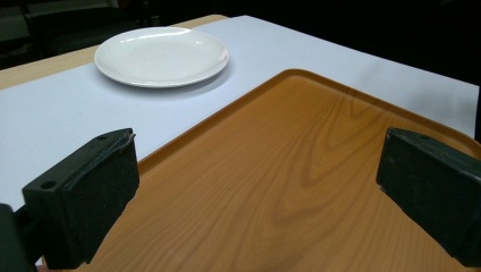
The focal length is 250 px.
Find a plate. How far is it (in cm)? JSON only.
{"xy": [161, 57], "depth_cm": 39.2}
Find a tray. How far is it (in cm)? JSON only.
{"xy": [259, 200], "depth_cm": 21.5}
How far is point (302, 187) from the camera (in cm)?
23.0
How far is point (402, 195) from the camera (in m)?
0.082
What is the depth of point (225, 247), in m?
0.182
